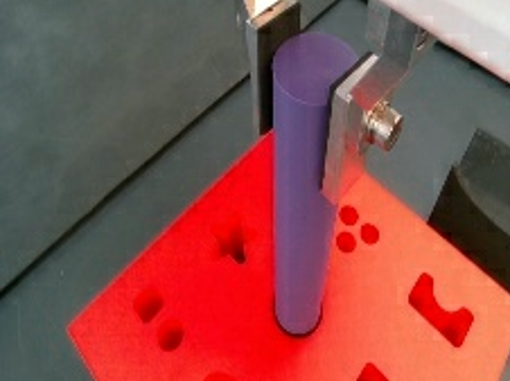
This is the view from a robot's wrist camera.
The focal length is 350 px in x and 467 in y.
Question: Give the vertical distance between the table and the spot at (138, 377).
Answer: 4.9 centimeters.

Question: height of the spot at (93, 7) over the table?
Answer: 9.4 centimeters.

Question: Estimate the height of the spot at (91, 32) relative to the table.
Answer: 8.4 centimeters.

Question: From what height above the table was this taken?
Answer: 27.5 centimeters.

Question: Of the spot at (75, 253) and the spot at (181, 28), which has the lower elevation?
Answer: The spot at (75, 253).

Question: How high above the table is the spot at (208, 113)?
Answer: 0.0 centimeters.

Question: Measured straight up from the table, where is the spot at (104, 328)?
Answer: 4.9 centimeters.

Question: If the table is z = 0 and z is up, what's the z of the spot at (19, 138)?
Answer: 6.1 centimeters.

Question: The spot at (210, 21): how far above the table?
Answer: 5.0 centimeters.

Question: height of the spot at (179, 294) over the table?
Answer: 4.8 centimeters.

